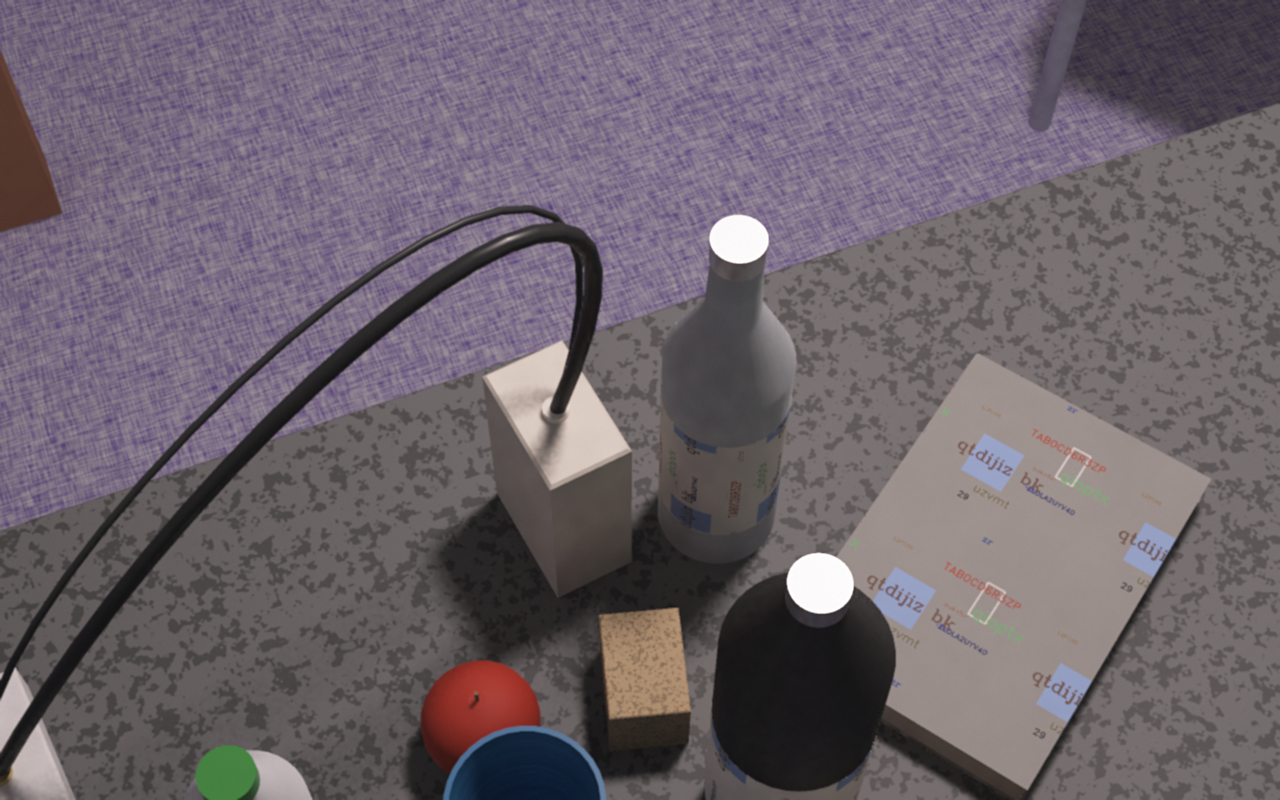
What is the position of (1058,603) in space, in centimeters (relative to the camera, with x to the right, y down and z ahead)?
(25.7, 12.5, 119.5)

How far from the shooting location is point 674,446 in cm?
113.8

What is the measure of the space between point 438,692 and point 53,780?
0.23m

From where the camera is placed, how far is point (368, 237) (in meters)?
2.36

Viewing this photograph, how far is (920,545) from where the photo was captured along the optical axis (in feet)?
3.98

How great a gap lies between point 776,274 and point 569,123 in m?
1.14

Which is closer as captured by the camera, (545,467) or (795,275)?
(545,467)

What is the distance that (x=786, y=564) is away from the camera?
4.064 ft

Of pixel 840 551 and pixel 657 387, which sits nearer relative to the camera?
pixel 840 551

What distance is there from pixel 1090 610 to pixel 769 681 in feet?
1.13

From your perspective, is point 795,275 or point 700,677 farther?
point 795,275

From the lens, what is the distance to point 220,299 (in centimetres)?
230.9

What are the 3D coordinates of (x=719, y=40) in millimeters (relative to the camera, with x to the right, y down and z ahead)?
(103, -466, 2520)

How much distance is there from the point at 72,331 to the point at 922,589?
4.552ft

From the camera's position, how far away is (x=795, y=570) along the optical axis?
89.2 centimetres

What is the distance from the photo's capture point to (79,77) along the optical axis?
8.145 feet

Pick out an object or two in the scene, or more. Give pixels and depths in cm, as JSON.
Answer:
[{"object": "bottle", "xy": [725, 406], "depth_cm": 107.5}]

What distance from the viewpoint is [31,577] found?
4.040ft
